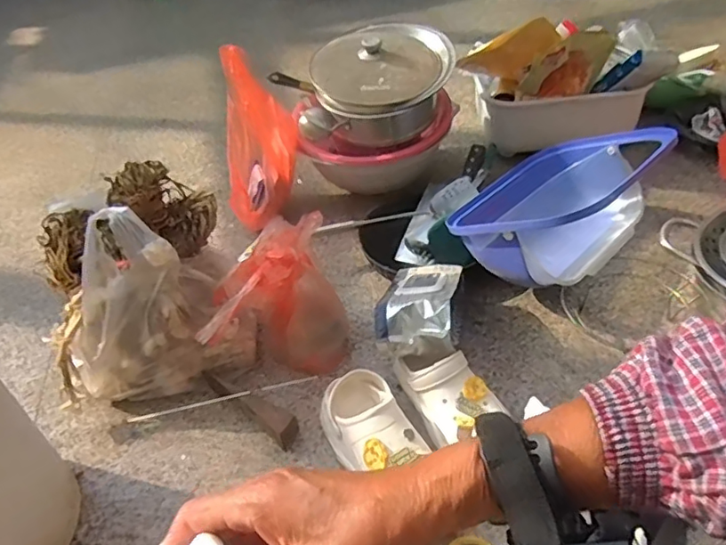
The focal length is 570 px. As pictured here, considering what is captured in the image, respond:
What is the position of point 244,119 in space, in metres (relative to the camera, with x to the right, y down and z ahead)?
(-0.254, -0.326, 1.210)

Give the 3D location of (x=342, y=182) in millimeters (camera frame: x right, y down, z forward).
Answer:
(-50, -216, 1354)

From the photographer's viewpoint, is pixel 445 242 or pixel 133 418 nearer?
pixel 133 418

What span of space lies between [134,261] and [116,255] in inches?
2.85

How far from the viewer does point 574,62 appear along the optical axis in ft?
4.060

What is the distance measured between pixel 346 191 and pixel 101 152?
81.5cm

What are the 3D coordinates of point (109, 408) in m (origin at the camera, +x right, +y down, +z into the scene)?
(-0.417, 0.223, 0.933)

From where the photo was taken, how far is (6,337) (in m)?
1.091

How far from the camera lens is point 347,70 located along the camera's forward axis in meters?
1.161

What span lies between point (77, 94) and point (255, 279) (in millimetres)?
1682

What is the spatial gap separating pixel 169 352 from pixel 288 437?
236mm

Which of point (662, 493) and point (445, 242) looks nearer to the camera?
point (662, 493)

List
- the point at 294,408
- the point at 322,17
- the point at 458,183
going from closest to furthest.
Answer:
the point at 294,408
the point at 458,183
the point at 322,17

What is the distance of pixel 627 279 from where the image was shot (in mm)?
1027

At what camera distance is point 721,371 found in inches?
11.05

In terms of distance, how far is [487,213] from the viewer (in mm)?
1160

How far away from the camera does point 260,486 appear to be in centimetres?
29.9

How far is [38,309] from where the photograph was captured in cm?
114.2

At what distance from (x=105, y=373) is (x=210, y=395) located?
0.537 feet

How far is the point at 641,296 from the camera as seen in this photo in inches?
39.69

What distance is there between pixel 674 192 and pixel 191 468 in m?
1.111

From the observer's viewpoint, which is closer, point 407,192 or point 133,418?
point 133,418

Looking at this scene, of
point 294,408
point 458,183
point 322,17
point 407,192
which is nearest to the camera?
point 294,408
